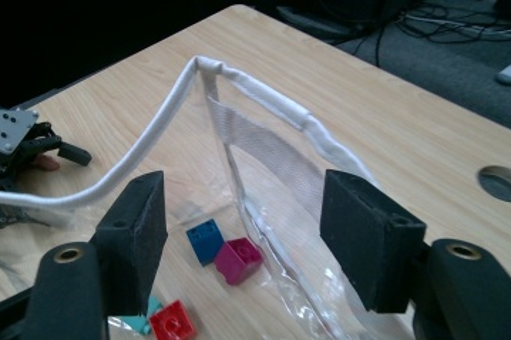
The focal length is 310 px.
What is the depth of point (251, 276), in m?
0.31
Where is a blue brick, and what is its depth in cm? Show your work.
Pixel: (204, 239)
Endpoints: (199, 226), (214, 256)
Apparent span = sqrt((214 - 199)^2 + (256 - 226)^2) = 34 px
Actual span: about 3.4 cm
Depth = focal length * actual span / apparent span = 310 * 3.4 / 34 = 31.0 cm
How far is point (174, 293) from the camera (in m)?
0.31
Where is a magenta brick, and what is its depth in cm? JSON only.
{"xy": [239, 259], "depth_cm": 28.7}
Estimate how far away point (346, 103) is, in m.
0.44
